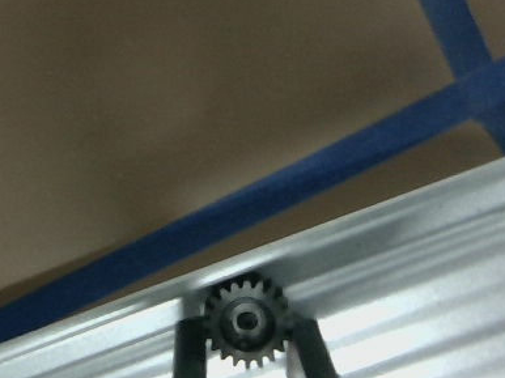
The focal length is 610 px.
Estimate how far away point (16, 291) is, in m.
0.161
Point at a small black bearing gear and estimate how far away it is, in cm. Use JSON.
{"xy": [246, 309], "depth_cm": 14.8}
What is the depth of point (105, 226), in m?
0.157
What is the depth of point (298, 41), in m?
0.149
